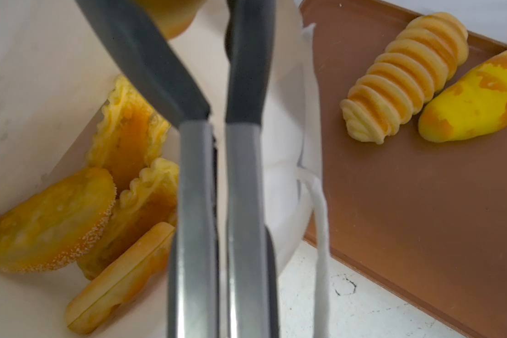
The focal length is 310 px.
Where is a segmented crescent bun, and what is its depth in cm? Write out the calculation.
Pixel: (414, 68)
Edge pixels: (380, 55), (428, 101)
Size in the image = √((428 - 380)² + (101 - 55)²) = 66 px
True size ≈ 6.4 cm
Distance = focal length · true size / size in the image = 310 · 6.4 / 66 = 30.1 cm
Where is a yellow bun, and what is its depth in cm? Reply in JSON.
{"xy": [49, 229], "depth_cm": 22.4}
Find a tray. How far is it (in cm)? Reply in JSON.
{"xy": [503, 228], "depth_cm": 29.3}
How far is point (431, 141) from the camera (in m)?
0.314
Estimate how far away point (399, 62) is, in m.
0.303
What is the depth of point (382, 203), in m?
0.316
